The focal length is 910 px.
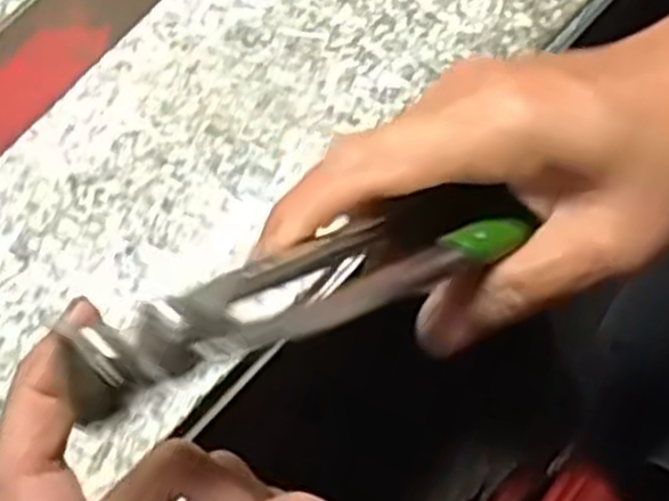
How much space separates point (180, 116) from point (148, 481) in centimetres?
18.1

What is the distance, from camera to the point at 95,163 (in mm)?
362

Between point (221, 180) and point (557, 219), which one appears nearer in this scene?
point (557, 219)

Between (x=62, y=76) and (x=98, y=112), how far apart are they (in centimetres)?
2.4

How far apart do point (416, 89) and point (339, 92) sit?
1.27 inches

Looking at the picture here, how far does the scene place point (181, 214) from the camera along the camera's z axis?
351 mm

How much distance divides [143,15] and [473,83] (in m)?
0.21

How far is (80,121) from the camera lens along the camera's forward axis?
372mm

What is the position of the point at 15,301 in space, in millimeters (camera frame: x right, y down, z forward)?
(-116, 18, 338)

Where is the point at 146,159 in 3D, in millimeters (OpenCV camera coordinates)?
(-75, -37, 362)

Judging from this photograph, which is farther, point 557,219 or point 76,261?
point 76,261

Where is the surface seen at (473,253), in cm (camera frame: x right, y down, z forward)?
(3.6, 0.0, 23.8)

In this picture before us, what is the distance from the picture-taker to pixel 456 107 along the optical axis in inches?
9.22

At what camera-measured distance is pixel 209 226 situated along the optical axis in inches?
13.72

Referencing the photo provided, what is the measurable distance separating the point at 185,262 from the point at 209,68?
0.296ft

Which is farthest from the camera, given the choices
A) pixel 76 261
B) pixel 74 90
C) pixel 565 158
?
pixel 74 90

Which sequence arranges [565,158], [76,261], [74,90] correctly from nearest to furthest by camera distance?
[565,158] → [76,261] → [74,90]

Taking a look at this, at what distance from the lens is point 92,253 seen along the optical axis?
1.134 ft

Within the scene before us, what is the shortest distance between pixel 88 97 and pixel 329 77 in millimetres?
101

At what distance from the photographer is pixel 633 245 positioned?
0.786 ft

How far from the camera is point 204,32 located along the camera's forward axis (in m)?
0.39

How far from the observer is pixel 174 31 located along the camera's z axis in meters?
0.39
